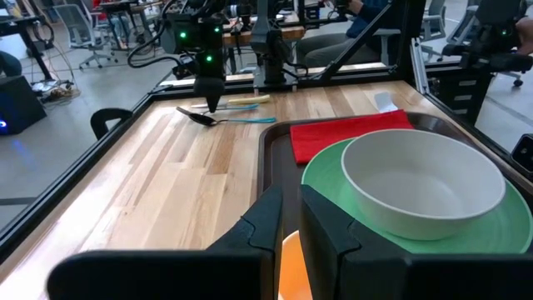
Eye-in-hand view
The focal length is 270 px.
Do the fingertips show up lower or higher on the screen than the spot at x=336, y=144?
Lower

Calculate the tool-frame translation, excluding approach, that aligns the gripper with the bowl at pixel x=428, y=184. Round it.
21 cm right / 11 cm down

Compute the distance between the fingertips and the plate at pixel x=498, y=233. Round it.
Approx. 32 cm

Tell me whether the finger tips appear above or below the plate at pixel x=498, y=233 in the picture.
Above

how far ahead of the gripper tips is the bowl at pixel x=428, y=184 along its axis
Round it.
Approx. 24 cm

